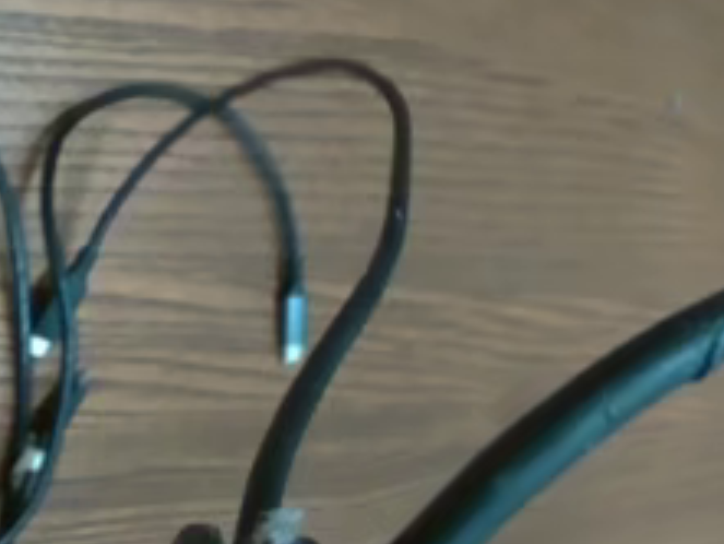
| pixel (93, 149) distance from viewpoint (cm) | 38 |
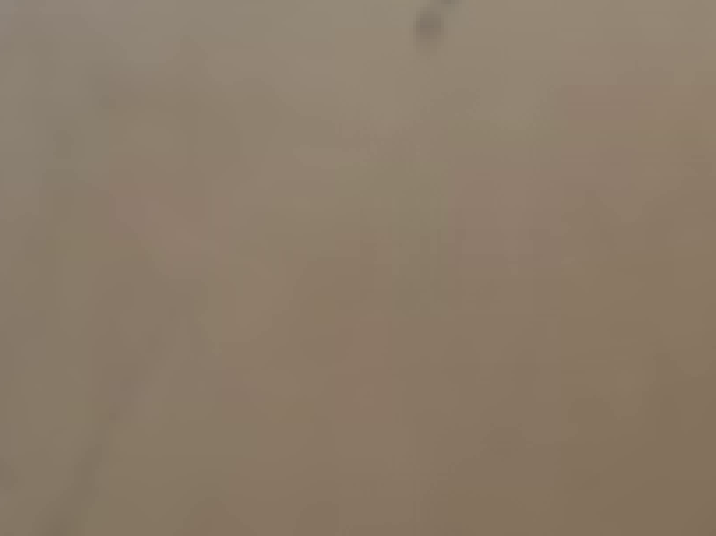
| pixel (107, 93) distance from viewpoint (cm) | 52 |
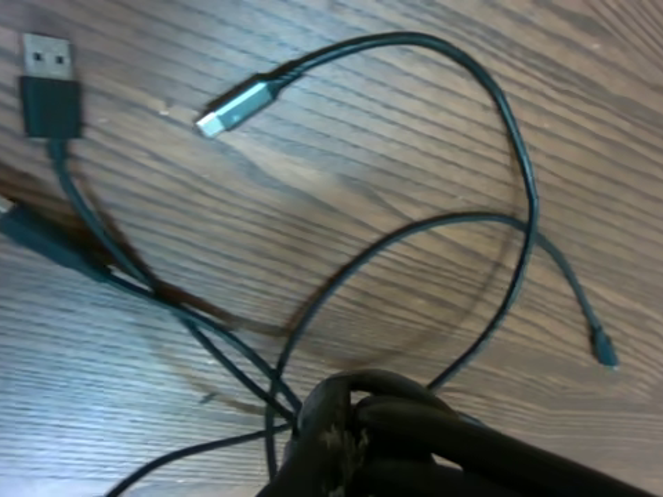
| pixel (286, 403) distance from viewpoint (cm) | 22 |
